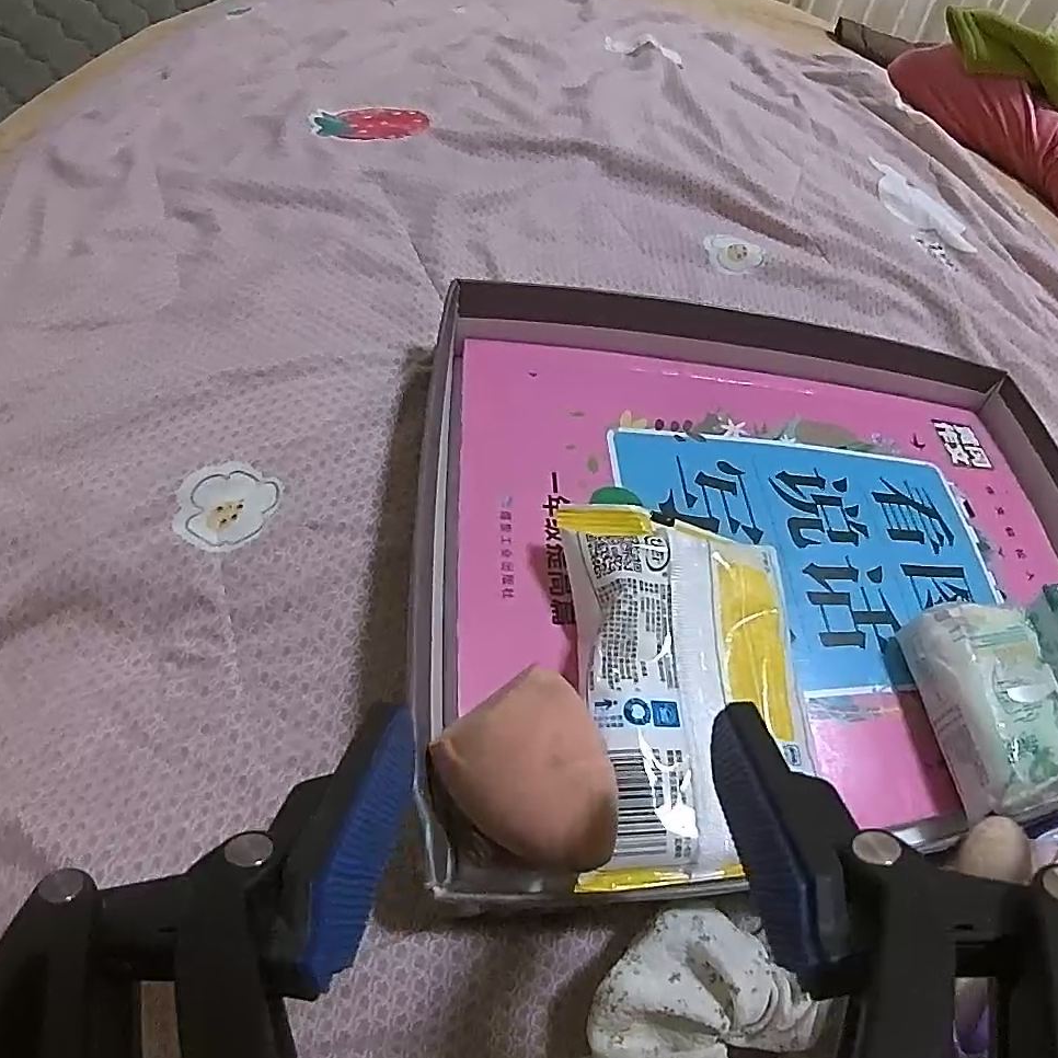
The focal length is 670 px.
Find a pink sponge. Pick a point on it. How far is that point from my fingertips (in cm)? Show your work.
Where the fingertips would meet: pixel (566, 719), depth ~ 13.1 cm
Pink sponge: pixel (522, 763), depth ~ 14.2 cm
Forward = object depth - fingertip depth = 14.2 - 13.1 = 1.1 cm
Right of the fingertips ~ -1.0 cm
Down from the fingertips ~ 1.3 cm
Distance = sqrt(forward**2 + right**2 + down**2) = sqrt(1.1**2 + (-1.0)**2 + 1.3**2) = 2.0 cm
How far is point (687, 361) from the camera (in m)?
0.294
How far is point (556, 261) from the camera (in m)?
0.317
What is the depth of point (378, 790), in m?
0.094
